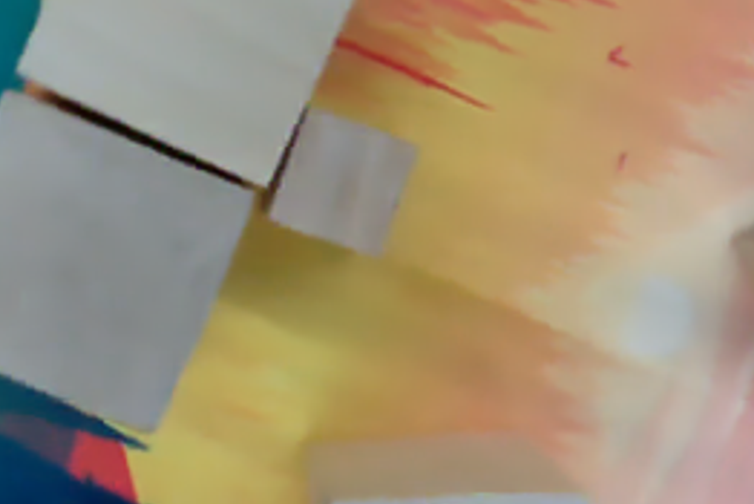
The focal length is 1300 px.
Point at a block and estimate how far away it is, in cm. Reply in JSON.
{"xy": [82, 257], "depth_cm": 28.1}
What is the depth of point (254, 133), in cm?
28.4
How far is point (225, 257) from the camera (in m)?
0.283
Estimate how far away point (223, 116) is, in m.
0.283
